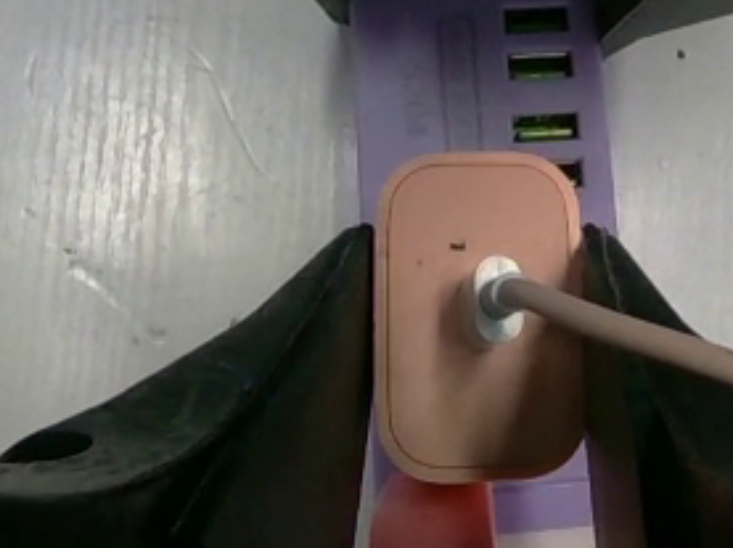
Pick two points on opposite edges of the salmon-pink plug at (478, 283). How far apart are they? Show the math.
Physical size ~ 4.2 cm
Endpoints: (477, 152), (481, 480)
Size in the image = sqrt((481 - 477)**2 + (480 - 152)**2) = 328 px
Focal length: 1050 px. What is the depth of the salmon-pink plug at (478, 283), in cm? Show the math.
Depth = focal length * physical size / size in the image = 1050 * 4.2 / 328 = 13.4 cm
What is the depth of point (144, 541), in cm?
6.1
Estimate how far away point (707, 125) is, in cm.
23.8
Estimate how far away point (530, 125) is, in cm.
20.2
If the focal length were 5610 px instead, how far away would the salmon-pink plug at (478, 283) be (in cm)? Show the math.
Depth = focal length * physical size / size in the image = 5610 * 4.2 / 328 = 71.8 cm
